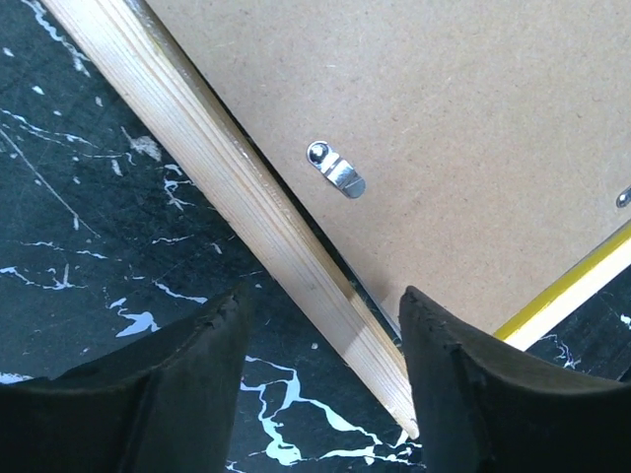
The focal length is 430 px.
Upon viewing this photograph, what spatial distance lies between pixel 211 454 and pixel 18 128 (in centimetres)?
10.2

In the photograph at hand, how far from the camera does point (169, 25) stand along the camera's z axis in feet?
0.377

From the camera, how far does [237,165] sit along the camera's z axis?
127 mm

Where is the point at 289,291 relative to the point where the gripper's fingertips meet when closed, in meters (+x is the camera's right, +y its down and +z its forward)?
(-0.012, 0.000, -0.001)

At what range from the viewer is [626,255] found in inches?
7.58

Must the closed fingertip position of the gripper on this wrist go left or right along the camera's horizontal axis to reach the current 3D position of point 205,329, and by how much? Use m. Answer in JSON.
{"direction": "left", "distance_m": 0.028}

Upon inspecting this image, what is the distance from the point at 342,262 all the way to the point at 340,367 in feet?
0.187

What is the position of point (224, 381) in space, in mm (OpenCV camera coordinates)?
(-24, 39, 115)

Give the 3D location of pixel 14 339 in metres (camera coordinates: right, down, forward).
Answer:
(-0.098, 0.034, 0.140)

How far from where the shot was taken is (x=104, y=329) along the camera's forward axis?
5.83 inches

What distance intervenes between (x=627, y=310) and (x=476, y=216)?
6.07 inches

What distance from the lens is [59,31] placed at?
115mm

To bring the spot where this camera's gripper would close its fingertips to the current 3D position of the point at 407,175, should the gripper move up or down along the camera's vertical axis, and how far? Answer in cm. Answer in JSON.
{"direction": "up", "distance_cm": 4.1}

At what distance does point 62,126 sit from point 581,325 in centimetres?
26.2

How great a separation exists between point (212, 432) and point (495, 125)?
13.5cm

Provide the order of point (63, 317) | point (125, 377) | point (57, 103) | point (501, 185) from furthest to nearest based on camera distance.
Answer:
point (501, 185) > point (63, 317) > point (57, 103) > point (125, 377)

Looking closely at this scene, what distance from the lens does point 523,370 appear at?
0.241 feet

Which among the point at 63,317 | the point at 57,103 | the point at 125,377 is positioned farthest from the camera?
the point at 63,317

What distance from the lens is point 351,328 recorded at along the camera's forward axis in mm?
161

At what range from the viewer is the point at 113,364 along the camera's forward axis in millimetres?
81

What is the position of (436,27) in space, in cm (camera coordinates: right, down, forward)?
(3.8, -6.6, 13.3)

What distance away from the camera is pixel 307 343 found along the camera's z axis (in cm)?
17.8

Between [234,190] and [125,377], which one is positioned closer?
[125,377]

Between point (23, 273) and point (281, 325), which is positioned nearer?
point (23, 273)

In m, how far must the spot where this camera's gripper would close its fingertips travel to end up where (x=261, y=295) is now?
0.027

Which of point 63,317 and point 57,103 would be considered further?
point 63,317

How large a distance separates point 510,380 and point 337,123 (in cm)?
9.5
